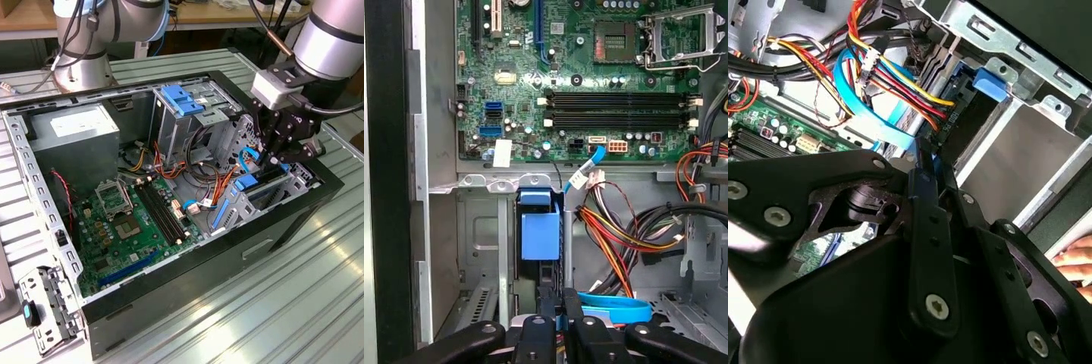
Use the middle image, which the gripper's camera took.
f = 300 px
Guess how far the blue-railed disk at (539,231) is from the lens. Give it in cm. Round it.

Somewhere near 17 centimeters.

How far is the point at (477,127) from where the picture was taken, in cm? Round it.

About 30 centimeters.

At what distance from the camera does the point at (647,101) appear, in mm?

303 millimeters, roughly.

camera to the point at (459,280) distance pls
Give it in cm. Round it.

The point at (459,280) sits about 31 centimeters away.

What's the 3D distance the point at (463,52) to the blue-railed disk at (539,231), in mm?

I get 215 millimeters.

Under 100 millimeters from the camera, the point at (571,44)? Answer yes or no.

no

